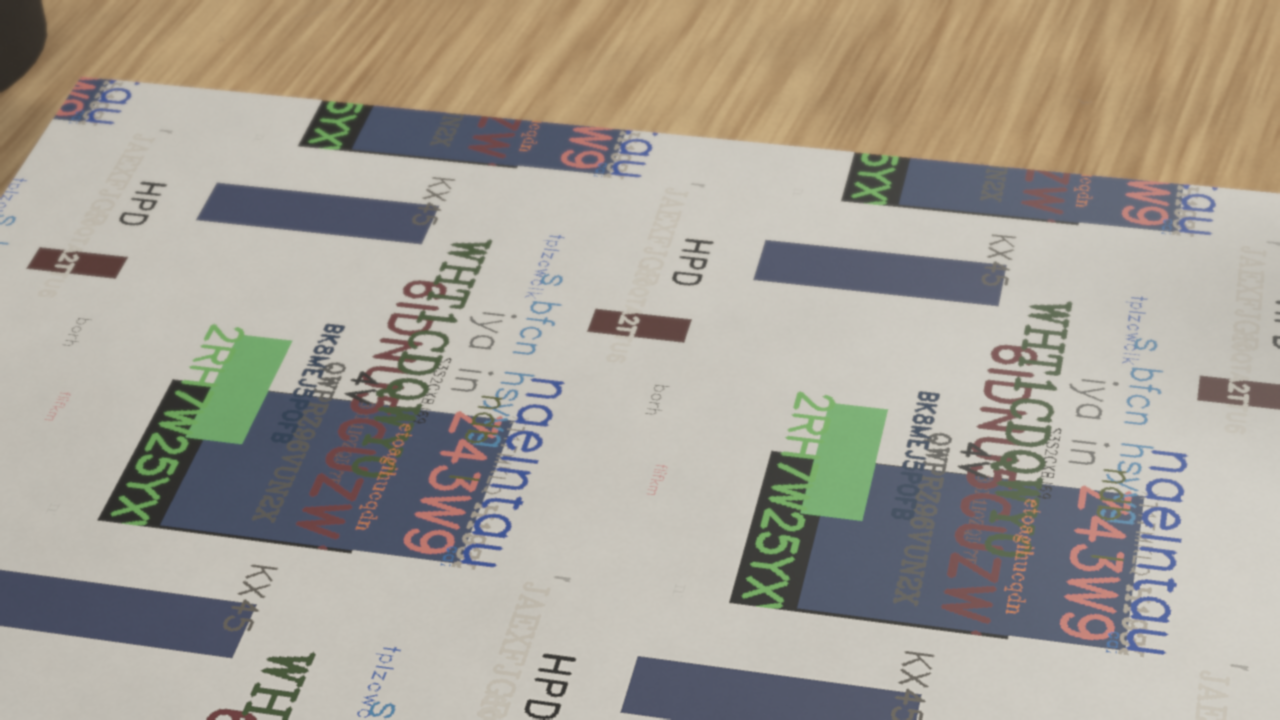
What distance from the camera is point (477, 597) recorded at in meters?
0.39

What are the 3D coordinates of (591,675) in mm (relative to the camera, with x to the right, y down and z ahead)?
(-7, 43, 377)

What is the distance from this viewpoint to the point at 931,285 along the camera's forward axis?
1.439 feet

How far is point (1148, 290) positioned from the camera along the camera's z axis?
17.14 inches

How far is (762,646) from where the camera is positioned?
38.0 centimetres

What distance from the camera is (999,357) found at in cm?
42.5

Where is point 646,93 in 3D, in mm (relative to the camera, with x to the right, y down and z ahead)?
(1, -48, 500)

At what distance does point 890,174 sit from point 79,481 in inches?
5.66

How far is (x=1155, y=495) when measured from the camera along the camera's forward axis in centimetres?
40.0

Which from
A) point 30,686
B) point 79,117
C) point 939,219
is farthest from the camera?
point 79,117

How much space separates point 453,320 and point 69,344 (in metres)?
0.06

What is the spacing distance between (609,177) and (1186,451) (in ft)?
0.37

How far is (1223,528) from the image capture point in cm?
39.4

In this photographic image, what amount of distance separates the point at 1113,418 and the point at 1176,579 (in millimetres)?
34

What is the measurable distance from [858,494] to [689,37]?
0.453 feet

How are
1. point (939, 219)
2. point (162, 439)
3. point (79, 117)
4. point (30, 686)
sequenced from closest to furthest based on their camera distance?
point (30, 686)
point (162, 439)
point (939, 219)
point (79, 117)

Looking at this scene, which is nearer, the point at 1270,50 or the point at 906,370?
the point at 906,370

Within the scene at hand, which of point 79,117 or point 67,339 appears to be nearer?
point 67,339

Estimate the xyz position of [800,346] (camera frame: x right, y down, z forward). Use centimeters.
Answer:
(2.5, -0.2, 42.9)

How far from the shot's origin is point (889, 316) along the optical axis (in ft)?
1.42

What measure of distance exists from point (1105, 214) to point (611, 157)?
8.3 cm

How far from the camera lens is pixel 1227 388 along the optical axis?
0.42 meters
